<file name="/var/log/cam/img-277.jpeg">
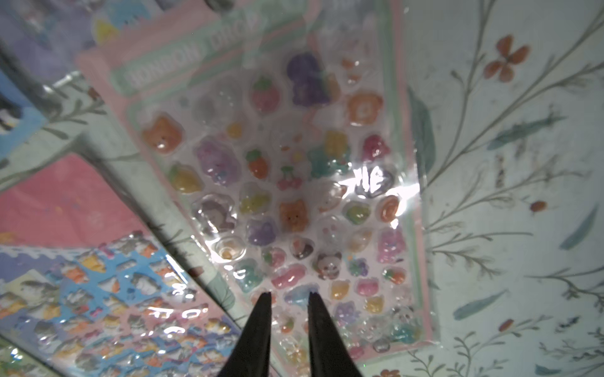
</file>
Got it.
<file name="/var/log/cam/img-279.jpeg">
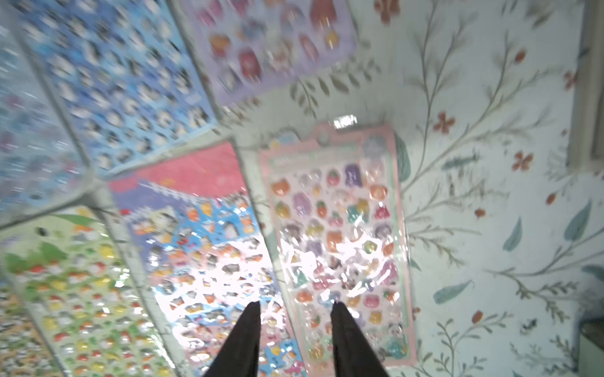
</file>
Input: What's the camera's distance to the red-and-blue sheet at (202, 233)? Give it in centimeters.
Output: From the viewpoint of this photo, the red-and-blue sheet at (202, 233) is 17.4 cm away.
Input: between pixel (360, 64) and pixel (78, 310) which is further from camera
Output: When pixel (360, 64) and pixel (78, 310) are compared by camera distance, the farther is pixel (78, 310).
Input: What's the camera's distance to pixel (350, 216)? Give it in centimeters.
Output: The depth of pixel (350, 216) is 17.0 cm.
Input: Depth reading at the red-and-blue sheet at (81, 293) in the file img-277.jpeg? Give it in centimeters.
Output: The red-and-blue sheet at (81, 293) in the file img-277.jpeg sits 10.2 cm from the camera.
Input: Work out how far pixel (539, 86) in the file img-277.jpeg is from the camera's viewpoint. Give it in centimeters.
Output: The camera is separated from pixel (539, 86) in the file img-277.jpeg by 7.6 cm.
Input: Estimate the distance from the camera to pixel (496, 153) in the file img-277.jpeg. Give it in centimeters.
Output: The distance from the camera to pixel (496, 153) in the file img-277.jpeg comes out to 8.6 cm.
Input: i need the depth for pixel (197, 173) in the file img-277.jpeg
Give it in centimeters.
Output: Relative to the camera, pixel (197, 173) in the file img-277.jpeg sits at a depth of 8.2 cm.
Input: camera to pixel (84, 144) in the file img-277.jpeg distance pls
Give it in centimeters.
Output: Pixel (84, 144) in the file img-277.jpeg appears at a camera distance of 7.5 cm.
